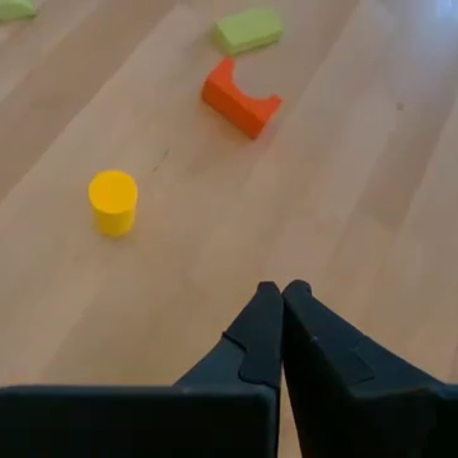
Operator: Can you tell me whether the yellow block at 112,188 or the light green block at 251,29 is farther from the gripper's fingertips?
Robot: The light green block
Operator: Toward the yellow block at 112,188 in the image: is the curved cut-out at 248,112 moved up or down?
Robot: Down
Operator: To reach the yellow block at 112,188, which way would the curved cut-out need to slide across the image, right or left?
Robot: Left
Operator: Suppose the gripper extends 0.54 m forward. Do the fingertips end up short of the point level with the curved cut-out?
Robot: No
